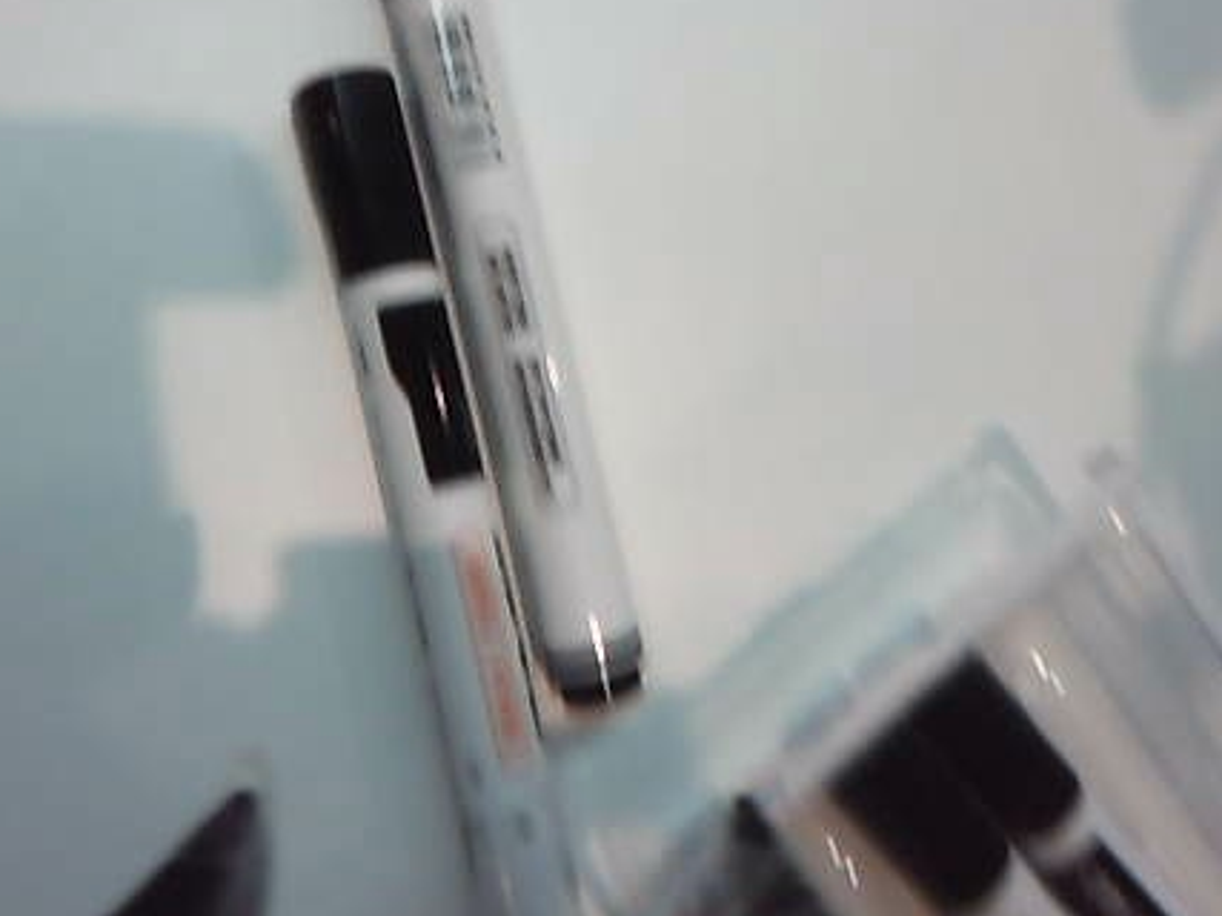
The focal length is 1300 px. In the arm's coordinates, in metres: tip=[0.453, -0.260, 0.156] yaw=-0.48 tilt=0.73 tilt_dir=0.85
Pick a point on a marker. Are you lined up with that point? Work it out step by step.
Marker: at (487, 230)
Where the gripper would land if lowered vertically: (401, 712)
Gap right in the image ≈ 0.008 m
Gap up in the image ≈ 0.072 m
Image right, in the arm's axes = (cos(yaw), sin(yaw)) = (cos(-0.48), sin(-0.48)) = (0.887, -0.462)
Image up, in the arm's axes = (-sin(yaw), cos(yaw)) = (0.462, 0.887)
Move = gap right × image right + gap up × image up = 0.008 × (0.887, -0.462) + 0.072 × (0.462, 0.887) = (0.040, 0.060) m
New position = tip + move = (0.453, -0.260) + (0.040, 0.060) = (0.493, -0.200) m
Distance to move = √(0.040² + 0.060²) = 0.072 m
Lined up (within 0.02 m)? 0.072 ≥ 0.02, so no
